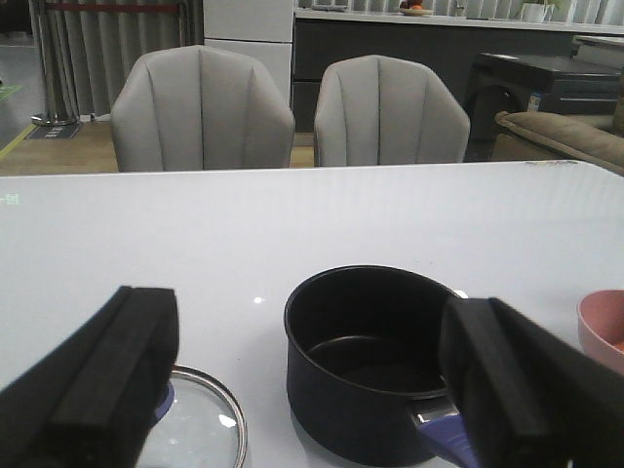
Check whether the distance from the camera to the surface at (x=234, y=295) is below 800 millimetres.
Yes
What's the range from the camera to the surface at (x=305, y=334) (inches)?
Roughly 18.1 inches from the viewpoint.
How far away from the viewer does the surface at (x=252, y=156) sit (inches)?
About 52.6 inches from the camera.
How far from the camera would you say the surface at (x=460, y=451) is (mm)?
Looks like 282 millimetres.
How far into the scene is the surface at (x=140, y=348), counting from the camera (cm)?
Depth: 8.1 centimetres.
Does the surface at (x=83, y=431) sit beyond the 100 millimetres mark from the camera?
No
